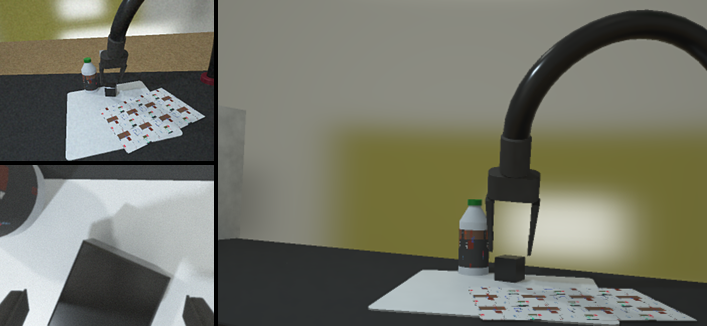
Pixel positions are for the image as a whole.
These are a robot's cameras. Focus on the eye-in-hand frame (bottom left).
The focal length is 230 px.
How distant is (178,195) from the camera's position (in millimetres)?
149

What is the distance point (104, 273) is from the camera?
0.109 m

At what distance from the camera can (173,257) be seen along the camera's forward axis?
0.496 ft

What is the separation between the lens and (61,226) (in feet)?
0.507

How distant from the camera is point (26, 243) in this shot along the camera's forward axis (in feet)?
0.514

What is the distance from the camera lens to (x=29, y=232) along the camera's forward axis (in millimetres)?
156

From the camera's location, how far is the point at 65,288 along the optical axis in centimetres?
11.1

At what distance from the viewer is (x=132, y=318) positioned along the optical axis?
0.110m

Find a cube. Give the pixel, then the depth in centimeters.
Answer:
[109,300], 11.0 centimeters
